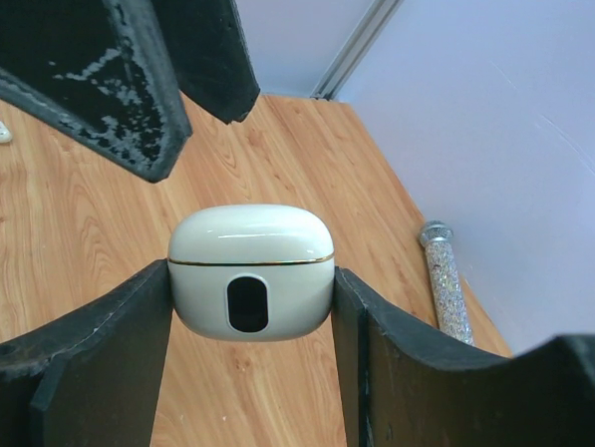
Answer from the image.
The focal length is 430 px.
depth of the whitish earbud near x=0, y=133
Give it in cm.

42.6

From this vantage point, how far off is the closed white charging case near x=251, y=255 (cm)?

12.5

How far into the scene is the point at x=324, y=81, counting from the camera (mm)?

860

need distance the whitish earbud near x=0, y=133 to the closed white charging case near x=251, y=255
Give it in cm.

43.7

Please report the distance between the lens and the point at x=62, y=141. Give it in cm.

46.7

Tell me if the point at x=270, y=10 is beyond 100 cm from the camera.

No

